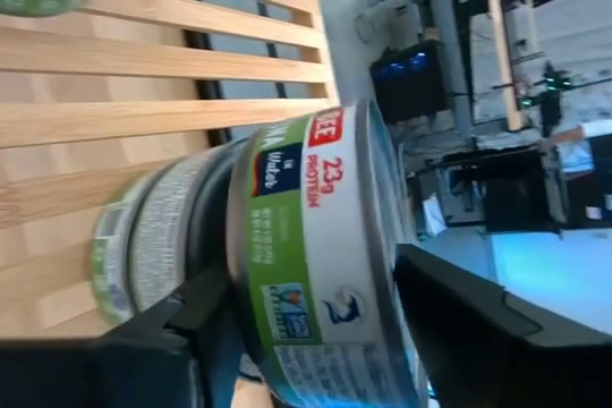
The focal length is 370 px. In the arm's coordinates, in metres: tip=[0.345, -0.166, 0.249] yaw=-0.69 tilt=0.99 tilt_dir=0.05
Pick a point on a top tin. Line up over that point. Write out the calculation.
Top tin: pixel (313, 249)
Spot straight below the gripper: (156, 275)
Gap right in the image ≈ -0.020 m (as if seen from straight overhead; perspective puts the point's pixel right of the landing spot)
Gap up in the image ≈ 0.002 m
Image right, in the arm's axes = (cos(yaw), sin(yaw)) = (cos(-0.69), sin(-0.69)) = (0.771, -0.637)
Image up, in the arm's axes = (-sin(yaw), cos(yaw)) = (0.637, 0.771)
Move = gap right * image right + gap up * image up = -0.020 * (0.771, -0.637) + 0.002 * (0.637, 0.771) = (-0.014, 0.014) m
Goal = tip + move = (0.345, -0.166) + (-0.014, 0.014) = (0.331, -0.152) m
Length of the move = sqrt((-0.014)^2 + 0.014^2) = 0.01980 m
Lined up before the move (within 0.02 m)? 0.01980 < 0.02, so yes
